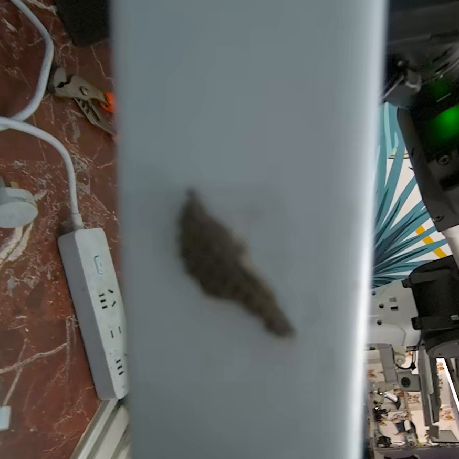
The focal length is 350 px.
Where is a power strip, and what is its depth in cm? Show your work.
Position in the image: (86, 256)
Endpoints: (79, 229), (122, 397)
Apparent size = √((122 - 79)² + (397 - 229)²) = 173 px
Real size ≈ 17.5 cm
Depth = focal length · real size / apparent size = 350 · 17.5 / 173 = 35.4 cm
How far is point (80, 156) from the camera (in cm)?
42.7
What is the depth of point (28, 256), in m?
0.34
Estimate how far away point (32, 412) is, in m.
0.31
